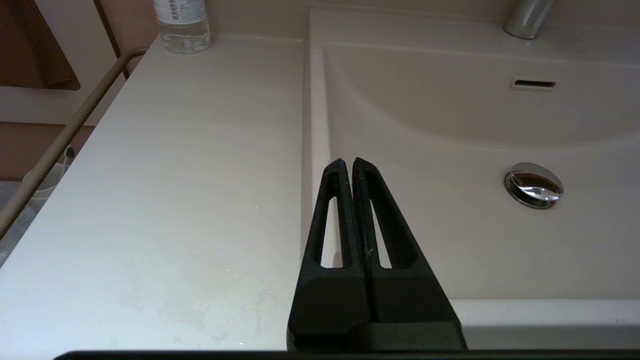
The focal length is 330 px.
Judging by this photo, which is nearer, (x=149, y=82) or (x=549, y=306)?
(x=549, y=306)

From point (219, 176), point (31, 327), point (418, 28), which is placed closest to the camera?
point (31, 327)

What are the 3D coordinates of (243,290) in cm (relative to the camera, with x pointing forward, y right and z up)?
(24.0, -5.6, -7.8)

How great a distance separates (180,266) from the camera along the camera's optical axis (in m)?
0.249

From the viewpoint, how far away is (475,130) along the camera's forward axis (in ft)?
1.540

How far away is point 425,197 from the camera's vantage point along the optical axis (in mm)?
400

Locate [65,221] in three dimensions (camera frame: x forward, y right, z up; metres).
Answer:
(0.267, -0.211, -0.029)

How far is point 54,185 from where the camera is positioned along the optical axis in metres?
0.336

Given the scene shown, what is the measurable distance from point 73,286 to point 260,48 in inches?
15.35

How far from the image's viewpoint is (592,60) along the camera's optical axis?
423 millimetres

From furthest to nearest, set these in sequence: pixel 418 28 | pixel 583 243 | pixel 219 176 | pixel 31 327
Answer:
pixel 418 28 > pixel 583 243 > pixel 219 176 > pixel 31 327

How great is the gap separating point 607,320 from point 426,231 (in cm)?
18.7

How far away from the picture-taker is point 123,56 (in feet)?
1.552

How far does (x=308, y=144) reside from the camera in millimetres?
287

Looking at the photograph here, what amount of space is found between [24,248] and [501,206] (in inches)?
19.07

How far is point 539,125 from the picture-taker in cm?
46.3

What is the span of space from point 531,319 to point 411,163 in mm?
276

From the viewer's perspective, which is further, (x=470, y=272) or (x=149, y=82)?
(x=149, y=82)

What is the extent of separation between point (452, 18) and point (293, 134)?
0.321 m

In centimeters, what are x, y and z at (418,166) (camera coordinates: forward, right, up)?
(43.4, 13.3, 2.6)

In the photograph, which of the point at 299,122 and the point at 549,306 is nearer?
the point at 549,306

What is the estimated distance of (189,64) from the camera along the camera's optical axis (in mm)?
441

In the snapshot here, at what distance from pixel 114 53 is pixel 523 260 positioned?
2.183 ft
